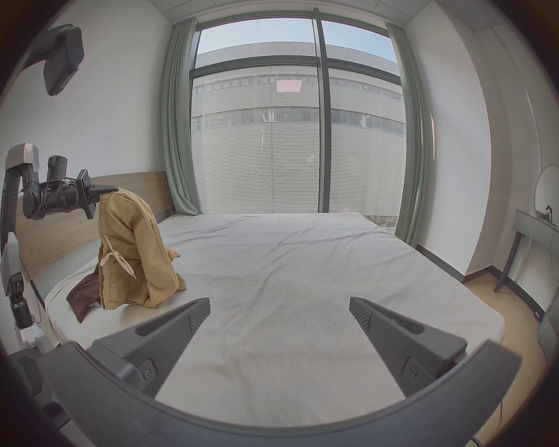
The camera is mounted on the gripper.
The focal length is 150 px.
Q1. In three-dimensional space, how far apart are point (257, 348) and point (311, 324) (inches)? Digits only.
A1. 5.8

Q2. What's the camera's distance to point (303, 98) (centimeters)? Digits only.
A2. 126.4

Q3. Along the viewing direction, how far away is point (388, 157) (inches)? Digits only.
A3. 51.4

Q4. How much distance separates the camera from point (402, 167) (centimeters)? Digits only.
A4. 131.8

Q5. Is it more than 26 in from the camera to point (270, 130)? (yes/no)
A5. yes

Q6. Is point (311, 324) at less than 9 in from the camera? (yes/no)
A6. no

